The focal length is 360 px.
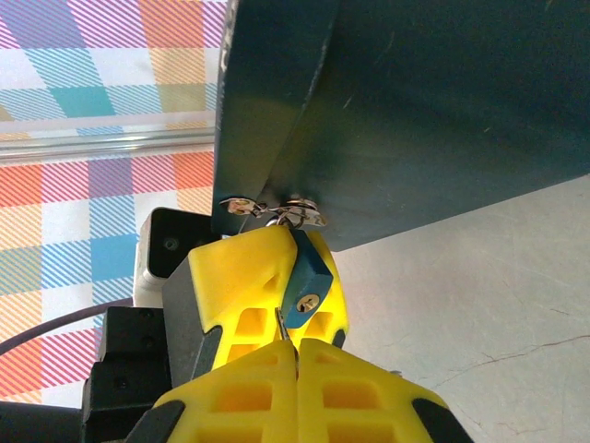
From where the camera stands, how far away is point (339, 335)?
0.137m

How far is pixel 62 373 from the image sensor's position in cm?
64.1

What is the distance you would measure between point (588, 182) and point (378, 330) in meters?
0.188

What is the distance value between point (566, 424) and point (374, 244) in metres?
0.148

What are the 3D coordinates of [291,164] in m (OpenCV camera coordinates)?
(0.000, -0.016, 0.099)

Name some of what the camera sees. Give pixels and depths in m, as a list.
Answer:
- brass keyhole [308,300]: 0.118 m
- blue padlock [310,278]: 0.113 m
- thin key [281,323]: 0.120 m

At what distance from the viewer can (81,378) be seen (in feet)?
2.112

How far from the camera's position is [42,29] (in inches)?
20.04

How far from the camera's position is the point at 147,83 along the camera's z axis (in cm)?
64.8

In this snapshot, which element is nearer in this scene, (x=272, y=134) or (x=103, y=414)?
(x=272, y=134)

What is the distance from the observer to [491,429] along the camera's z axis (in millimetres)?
169

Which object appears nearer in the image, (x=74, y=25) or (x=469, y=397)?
(x=469, y=397)

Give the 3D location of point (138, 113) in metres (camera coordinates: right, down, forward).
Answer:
(-0.304, -0.219, 0.721)

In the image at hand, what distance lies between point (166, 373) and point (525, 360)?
0.478 feet

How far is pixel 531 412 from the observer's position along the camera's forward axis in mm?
146

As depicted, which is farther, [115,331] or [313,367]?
[115,331]

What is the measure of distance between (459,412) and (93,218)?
744 millimetres

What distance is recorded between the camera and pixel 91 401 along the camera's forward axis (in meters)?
0.129
